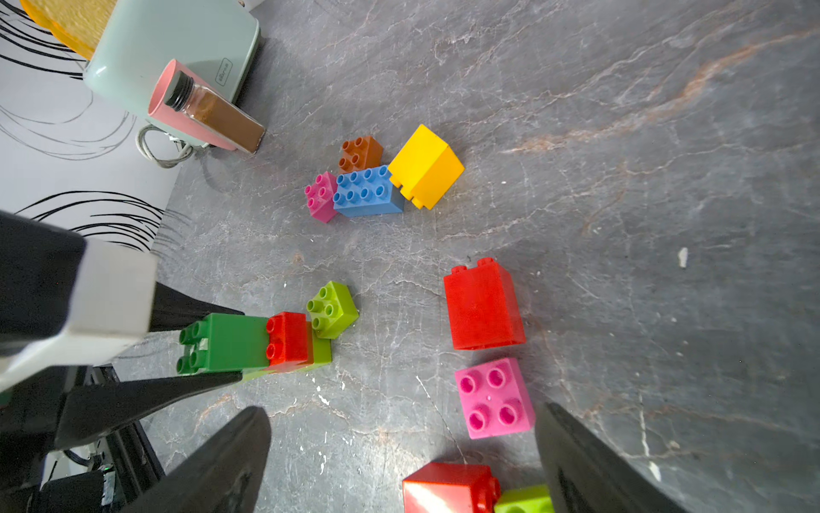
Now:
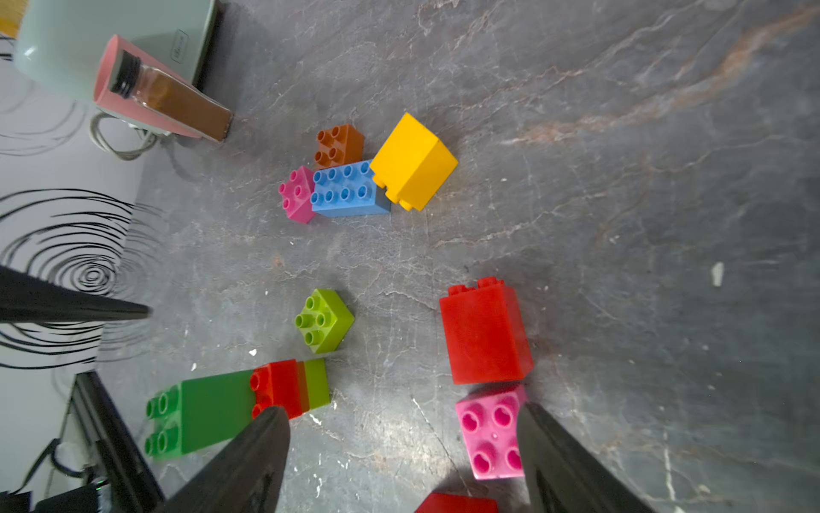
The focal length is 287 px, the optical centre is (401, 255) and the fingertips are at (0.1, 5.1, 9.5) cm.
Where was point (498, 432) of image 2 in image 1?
[492, 393]
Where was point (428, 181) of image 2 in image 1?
[438, 182]
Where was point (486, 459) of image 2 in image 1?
[481, 418]
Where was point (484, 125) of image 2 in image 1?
[488, 137]
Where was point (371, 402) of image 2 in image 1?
[378, 381]
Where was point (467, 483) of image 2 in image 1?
[463, 452]
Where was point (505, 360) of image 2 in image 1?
[499, 328]
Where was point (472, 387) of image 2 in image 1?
[470, 358]
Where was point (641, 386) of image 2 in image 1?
[620, 355]
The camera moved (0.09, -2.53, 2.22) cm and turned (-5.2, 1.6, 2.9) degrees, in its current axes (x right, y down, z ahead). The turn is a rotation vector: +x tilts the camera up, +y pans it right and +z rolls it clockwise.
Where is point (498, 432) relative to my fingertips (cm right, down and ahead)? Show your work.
In image 1: (492, 393)
Lens distortion: small
Without the rotation = (492, 393) rotated by (5.2, -1.6, -2.9) degrees = (486, 357)
Disparity in y = 357 - 432 = -75 px
Pixels from centre = 357 - 255 = 102 px
Depth = (focal length * move down - pixels from centre * move ahead) / disparity = (287 * (-2.53) - 102 * 2.22) / (-75) = (-726.11 - 226.44) / (-75) = -952.55 / (-75) = 12.7 cm
Right of the camera: about 4.3 cm
Down from the camera: about 7.3 cm
Offset = (right, down, depth) - fingertips = (4.3, 7.3, 12.7) - (0.1, 5.1, 9.5) = (4.2, 2.2, 3.2) cm
Would closing now pinch that exact spot? no
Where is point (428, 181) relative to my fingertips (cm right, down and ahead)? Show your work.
In image 1: (438, 182)
Lens distortion: small
Without the rotation = (438, 182) rotated by (5.2, -1.6, -2.9) degrees = (426, 152)
Disparity in y = 152 - 181 = -29 px
Pixels from centre = 152 - 255 = -103 px
Depth = (focal length * move down - pixels from centre * move ahead) / disparity = (287 * (-2.53) - (-103) * 2.22) / (-29) = (-726.11 - (-228.66)) / (-29) = -497.45 / (-29) = 17.2 cm
Right of the camera: about 1.6 cm
Down from the camera: about -4.1 cm
Offset = (right, down, depth) - fingertips = (1.6, -4.1, 17.2) - (0.1, 5.1, 9.5) = (1.5, -9.2, 7.7) cm
Would closing now pinch that exact spot? no
